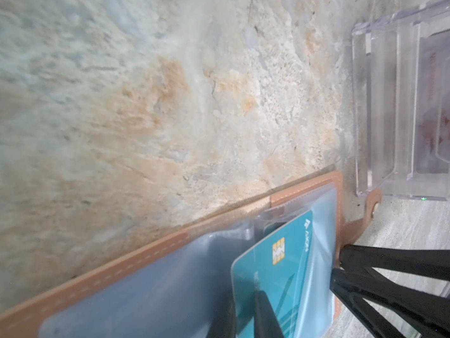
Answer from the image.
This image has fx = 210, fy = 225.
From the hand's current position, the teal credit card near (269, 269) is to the right.
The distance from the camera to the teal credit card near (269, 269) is 10.4 cm.
